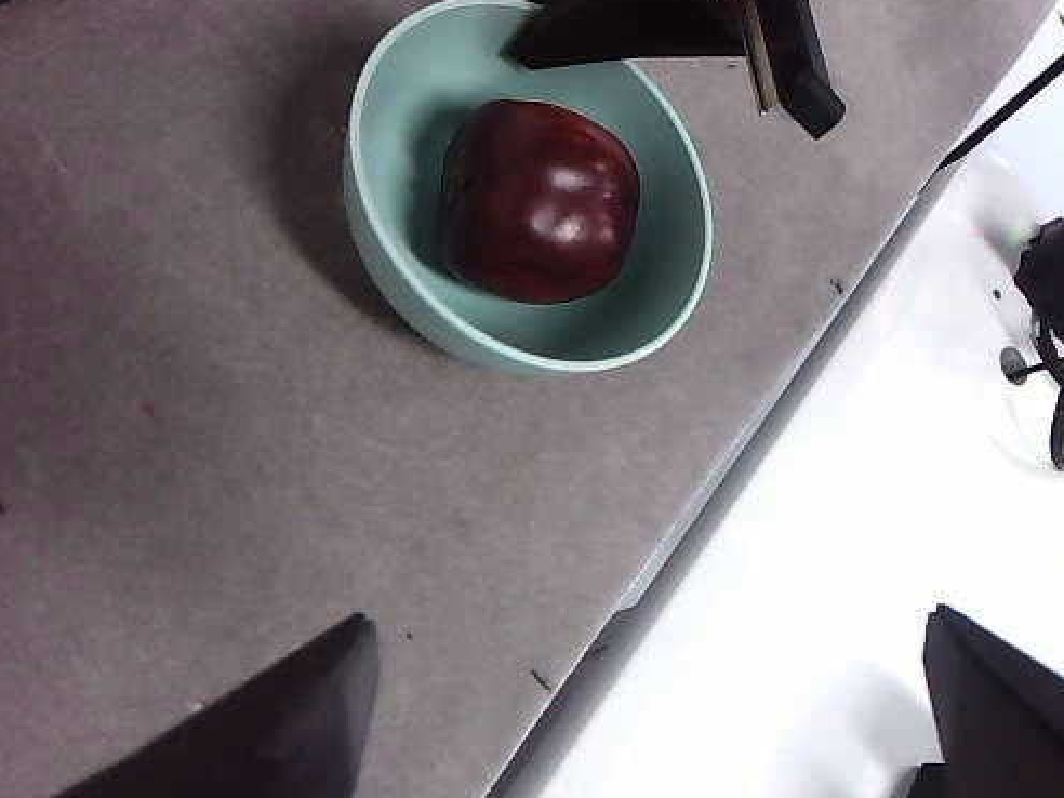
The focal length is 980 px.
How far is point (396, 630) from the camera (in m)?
0.294
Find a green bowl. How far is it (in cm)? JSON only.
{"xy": [437, 65], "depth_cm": 31.2}
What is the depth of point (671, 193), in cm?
33.5
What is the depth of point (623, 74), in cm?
32.5
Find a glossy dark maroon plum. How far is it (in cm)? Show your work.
Position in the image: (539, 182)
Opposite edges: (526, 301), (551, 104)
Span in pixels = √((551 - 526)² + (301 - 104)²) = 199 px
Real span ≈ 6.0 cm
Depth = focal length × real span / span in pixels = 980 × 6.0 / 199 = 29.5 cm
